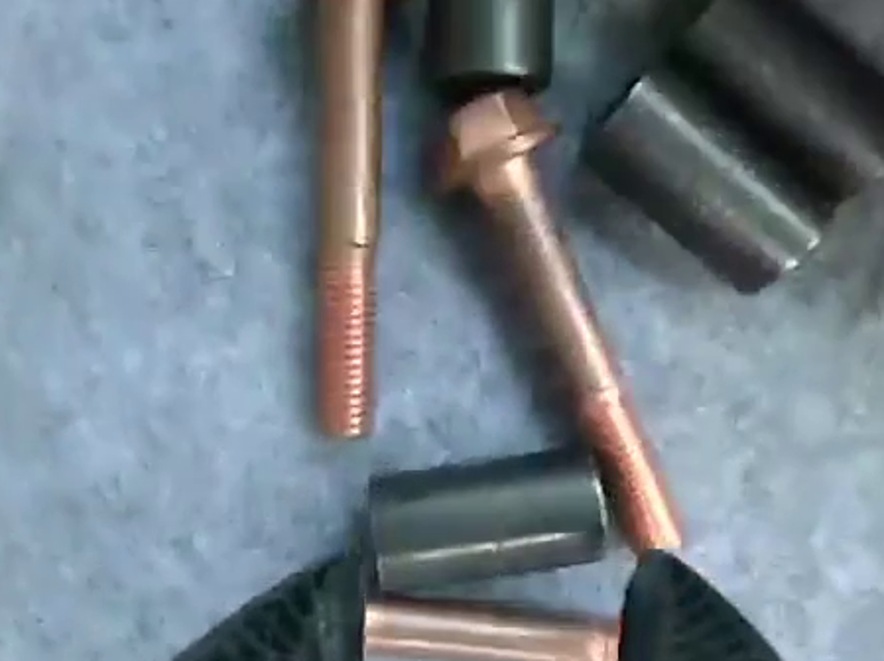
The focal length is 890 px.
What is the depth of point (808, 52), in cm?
12.1
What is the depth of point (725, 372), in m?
0.141
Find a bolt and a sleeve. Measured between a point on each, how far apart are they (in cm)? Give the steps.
Bolt: at (491, 636), depth ~ 13.8 cm
Sleeve: at (485, 518), depth ~ 13.1 cm
Offset across the image ~ 1.9 cm
Depth offset = 13.8 - 13.1 = 0.7 cm
Straight-line distance = sqrt(offset across the image**2 + depth offset**2) = sqrt(1.9**2 + 0.7**2) = 2.0 cm
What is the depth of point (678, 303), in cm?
14.0
